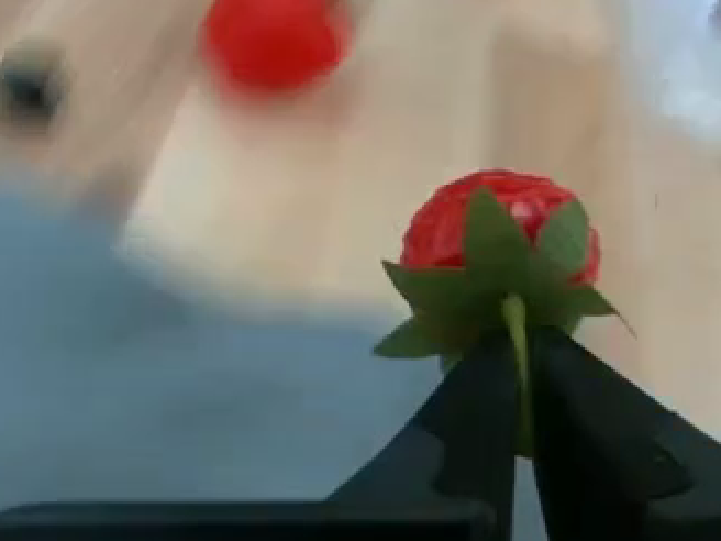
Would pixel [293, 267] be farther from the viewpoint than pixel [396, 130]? nope
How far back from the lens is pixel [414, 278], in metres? 0.116 meters
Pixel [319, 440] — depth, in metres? 0.151 meters
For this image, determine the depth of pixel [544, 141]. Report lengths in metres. 0.241 meters
